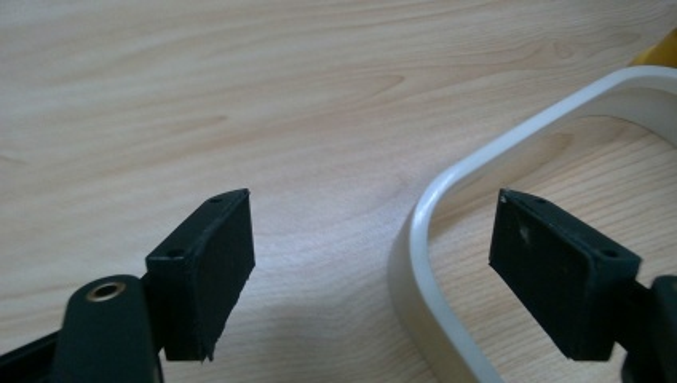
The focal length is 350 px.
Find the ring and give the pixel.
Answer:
(431,264)

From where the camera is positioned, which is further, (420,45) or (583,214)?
(420,45)

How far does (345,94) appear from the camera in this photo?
0.186 m

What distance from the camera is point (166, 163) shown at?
15.9 cm

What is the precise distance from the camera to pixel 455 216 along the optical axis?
15.3 cm

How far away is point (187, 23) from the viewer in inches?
8.24

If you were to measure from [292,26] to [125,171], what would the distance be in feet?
0.419

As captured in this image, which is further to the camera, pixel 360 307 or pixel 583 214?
pixel 583 214

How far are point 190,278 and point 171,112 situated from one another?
135 mm

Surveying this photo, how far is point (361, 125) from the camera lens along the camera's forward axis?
0.176 m

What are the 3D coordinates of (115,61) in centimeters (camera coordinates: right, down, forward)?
(-12.4, -7.3, 19.1)

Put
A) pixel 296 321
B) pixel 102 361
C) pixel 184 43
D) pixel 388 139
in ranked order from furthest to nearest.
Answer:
1. pixel 184 43
2. pixel 388 139
3. pixel 296 321
4. pixel 102 361

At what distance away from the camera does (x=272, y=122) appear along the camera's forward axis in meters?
0.174

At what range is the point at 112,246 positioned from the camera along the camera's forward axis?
13.9 centimetres

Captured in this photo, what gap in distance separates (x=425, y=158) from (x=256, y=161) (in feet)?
0.264

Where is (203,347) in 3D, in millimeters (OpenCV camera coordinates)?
(-27, 31, 69)

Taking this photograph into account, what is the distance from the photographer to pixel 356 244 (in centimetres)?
14.4

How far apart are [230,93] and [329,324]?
0.127 m
